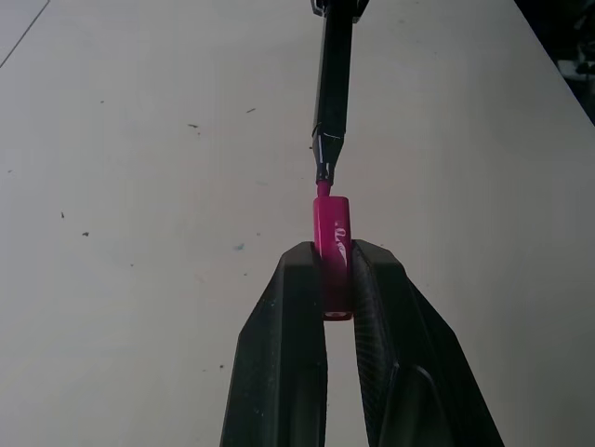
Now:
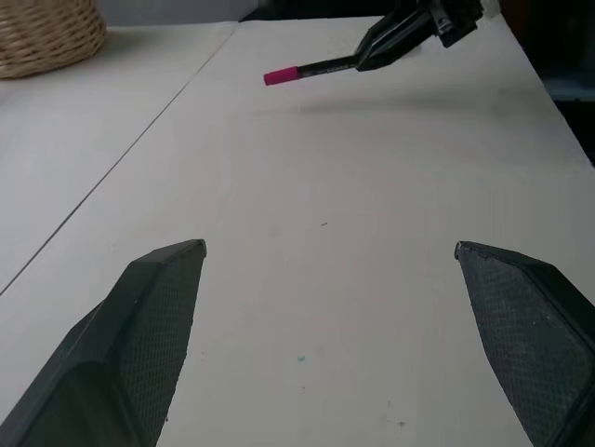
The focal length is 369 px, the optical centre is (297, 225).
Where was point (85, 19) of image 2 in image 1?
out of view
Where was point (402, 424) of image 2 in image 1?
hidden
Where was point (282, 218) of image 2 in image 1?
[202, 104]
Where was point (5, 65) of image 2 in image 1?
out of view
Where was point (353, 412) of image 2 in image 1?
hidden
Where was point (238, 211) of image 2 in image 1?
[150, 104]
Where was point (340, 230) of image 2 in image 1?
[269, 108]
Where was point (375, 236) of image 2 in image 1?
[307, 109]
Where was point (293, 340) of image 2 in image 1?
[229, 226]
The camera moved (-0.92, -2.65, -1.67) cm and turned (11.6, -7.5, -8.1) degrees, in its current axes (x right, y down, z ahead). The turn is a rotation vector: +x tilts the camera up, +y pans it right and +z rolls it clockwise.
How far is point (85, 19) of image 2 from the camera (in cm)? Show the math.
Match in image 1: out of view, so can't triangulate
Depth ≈ 44.1 cm
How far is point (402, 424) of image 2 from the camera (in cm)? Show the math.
Match in image 1: hidden, so can't triangulate
Depth ≈ 15.5 cm
